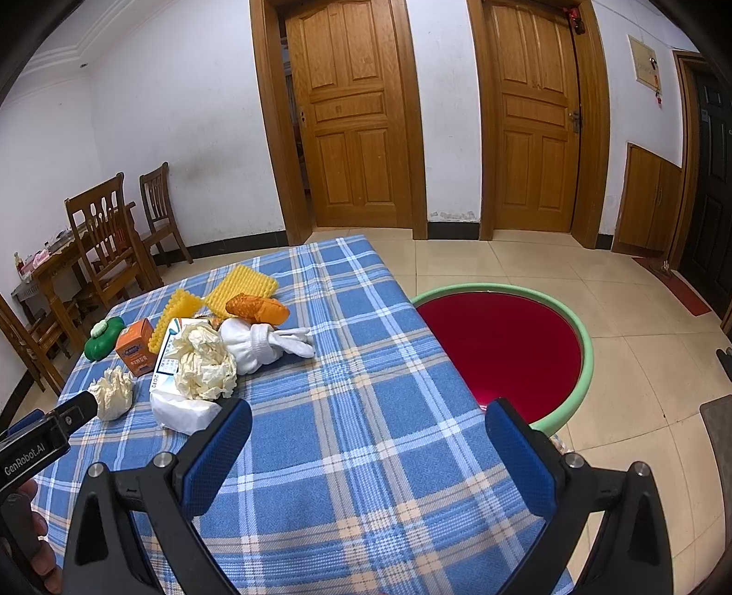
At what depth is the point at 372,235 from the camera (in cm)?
199.3

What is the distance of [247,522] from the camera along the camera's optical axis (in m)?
0.130

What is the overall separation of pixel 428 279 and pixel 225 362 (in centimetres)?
129.9

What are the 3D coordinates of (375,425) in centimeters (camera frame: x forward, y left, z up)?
(19.1, -0.7, -9.2)

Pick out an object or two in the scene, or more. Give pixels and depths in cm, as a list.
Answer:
- basin (583,340): 23.8 cm

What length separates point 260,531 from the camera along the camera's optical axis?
4.94 inches

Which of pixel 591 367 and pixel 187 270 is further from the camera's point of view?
pixel 187 270

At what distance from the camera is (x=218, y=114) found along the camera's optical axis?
1478 mm

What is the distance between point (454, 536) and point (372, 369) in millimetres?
152

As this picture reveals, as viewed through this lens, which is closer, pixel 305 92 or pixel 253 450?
pixel 253 450

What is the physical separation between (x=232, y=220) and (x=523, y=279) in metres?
2.024

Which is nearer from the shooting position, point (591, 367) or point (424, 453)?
point (424, 453)

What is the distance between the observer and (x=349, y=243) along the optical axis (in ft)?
1.585

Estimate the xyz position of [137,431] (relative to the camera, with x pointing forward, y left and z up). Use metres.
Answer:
(0.191, 0.230, -0.128)

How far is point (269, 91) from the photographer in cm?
138.9

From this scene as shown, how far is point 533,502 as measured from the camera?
5.7cm

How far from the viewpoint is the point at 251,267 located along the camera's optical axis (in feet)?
1.503

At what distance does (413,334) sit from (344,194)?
1.969m
